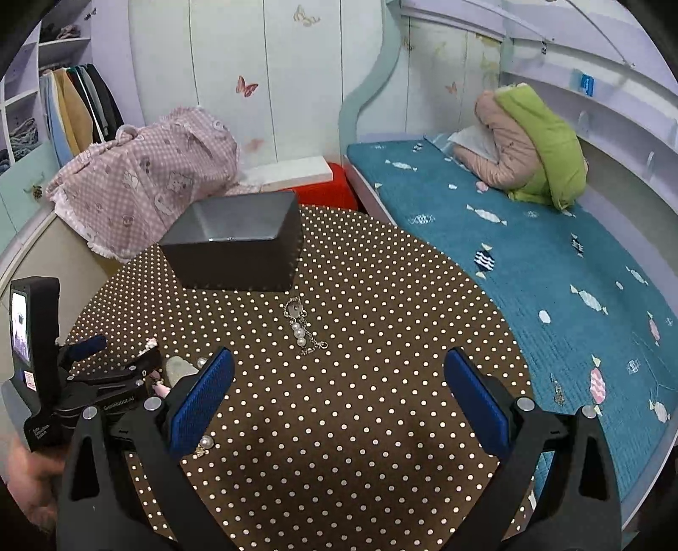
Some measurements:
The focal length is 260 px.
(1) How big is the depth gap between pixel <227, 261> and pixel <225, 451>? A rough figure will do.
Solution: approximately 4 inches
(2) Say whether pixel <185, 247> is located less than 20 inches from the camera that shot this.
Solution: yep
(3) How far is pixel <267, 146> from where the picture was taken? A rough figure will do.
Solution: approximately 52 inches
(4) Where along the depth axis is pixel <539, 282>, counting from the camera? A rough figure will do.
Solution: approximately 24 inches
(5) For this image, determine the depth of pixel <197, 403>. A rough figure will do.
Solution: approximately 3 inches
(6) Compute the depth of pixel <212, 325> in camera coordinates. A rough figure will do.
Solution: approximately 9 inches
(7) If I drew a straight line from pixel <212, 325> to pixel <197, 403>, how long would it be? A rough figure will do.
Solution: approximately 7 inches
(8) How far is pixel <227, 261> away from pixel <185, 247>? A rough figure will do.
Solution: approximately 2 inches
